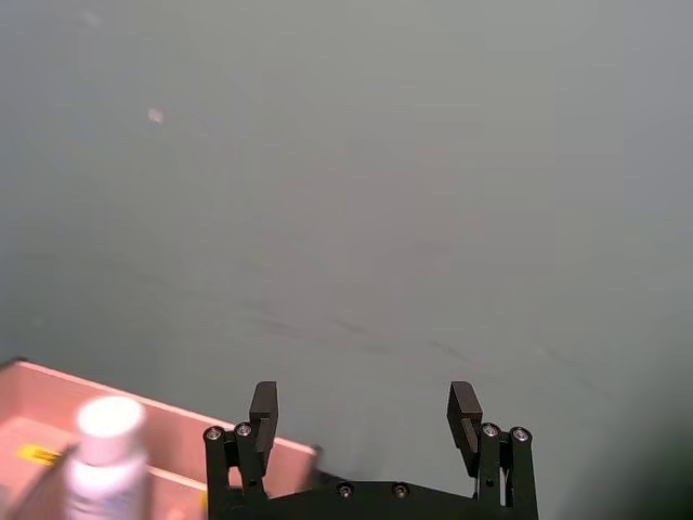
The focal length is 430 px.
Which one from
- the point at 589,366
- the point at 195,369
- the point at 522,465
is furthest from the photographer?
the point at 195,369

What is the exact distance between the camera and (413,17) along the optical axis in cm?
38.3

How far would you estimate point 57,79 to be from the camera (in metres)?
0.46

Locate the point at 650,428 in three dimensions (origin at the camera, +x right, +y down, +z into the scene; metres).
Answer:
(0.312, 0.172, 0.431)

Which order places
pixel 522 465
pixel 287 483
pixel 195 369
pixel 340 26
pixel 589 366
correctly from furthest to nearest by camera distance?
1. pixel 195 369
2. pixel 589 366
3. pixel 340 26
4. pixel 287 483
5. pixel 522 465

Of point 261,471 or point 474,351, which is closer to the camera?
point 261,471

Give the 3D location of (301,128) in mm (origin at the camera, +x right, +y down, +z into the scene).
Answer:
(-42, -131, 424)

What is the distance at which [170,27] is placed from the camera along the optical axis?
42.5 cm

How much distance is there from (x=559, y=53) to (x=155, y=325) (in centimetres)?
50.7

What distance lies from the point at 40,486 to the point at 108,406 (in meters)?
0.08

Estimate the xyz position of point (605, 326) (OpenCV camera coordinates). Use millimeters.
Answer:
(257, 65, 415)

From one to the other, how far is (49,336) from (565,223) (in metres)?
0.62

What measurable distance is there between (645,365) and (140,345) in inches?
21.91

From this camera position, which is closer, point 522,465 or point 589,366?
point 522,465

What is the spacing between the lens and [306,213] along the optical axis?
0.44m

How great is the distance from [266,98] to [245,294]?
209 mm

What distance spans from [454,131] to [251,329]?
302 mm

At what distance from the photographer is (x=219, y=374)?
50.8 cm

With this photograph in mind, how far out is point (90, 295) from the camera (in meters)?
0.52

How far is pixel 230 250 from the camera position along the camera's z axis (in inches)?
18.44

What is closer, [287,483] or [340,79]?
[287,483]

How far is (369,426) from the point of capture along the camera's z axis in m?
0.49

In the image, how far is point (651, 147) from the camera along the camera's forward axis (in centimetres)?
37.2
